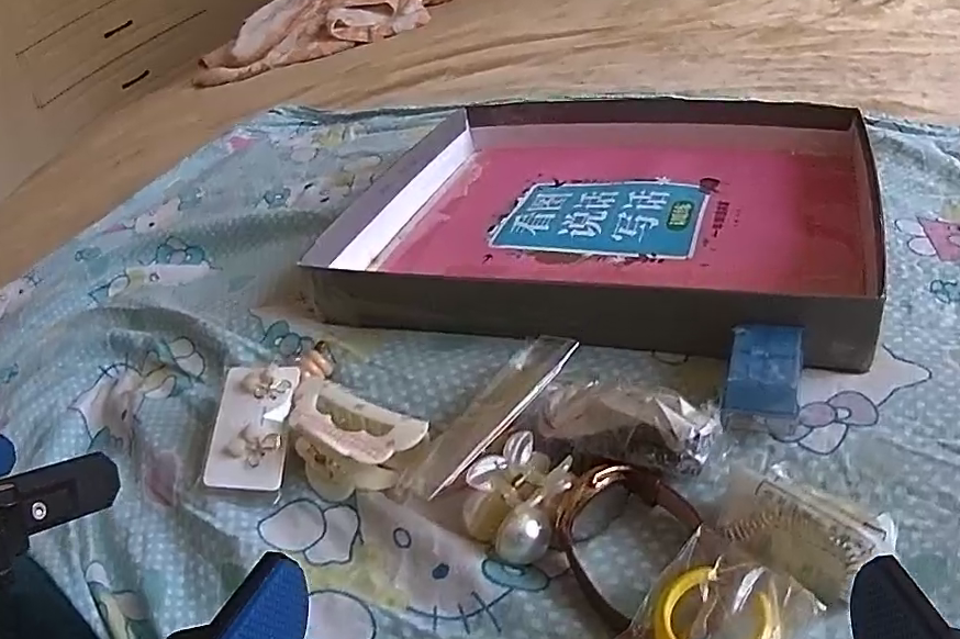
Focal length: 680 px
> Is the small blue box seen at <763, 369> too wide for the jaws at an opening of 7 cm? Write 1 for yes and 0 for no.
0
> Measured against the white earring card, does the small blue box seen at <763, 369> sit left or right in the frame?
Right.
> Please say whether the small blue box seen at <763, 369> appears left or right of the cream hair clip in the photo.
Right.
